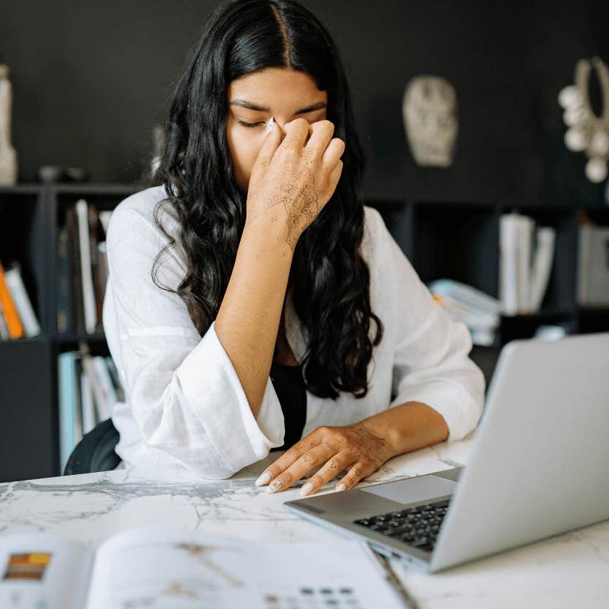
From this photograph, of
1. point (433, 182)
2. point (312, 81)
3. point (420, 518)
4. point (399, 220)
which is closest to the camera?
point (420, 518)

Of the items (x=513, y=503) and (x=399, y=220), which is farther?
(x=399, y=220)

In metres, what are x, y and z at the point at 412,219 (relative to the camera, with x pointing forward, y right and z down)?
(2.48, 0.37, -0.29)

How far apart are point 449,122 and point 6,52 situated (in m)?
1.50

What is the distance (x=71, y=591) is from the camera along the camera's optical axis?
55 centimetres

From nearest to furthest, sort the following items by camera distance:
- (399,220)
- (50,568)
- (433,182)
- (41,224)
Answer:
1. (50,568)
2. (41,224)
3. (399,220)
4. (433,182)

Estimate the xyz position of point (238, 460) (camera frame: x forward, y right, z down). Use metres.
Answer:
(0.95, -0.09, 0.20)

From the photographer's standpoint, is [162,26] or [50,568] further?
[162,26]

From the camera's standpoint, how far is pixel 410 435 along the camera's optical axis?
3.61 ft

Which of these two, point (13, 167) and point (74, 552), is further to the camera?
point (13, 167)

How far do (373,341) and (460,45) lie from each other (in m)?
2.00

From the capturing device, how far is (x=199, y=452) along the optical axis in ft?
3.09

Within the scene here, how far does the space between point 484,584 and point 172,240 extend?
80cm

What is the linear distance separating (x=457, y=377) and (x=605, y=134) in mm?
2083

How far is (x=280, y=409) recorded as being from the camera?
1.05 metres

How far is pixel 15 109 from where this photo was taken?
7.53ft

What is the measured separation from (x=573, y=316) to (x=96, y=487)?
244 cm

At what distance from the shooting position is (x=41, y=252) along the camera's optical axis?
82.0 inches

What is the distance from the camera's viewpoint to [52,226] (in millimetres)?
2067

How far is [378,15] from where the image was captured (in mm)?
2792

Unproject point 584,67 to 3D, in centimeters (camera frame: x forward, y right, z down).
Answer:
(296, 114, -96)

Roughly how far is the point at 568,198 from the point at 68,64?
2.25 metres

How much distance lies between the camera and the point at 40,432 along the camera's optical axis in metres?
2.08
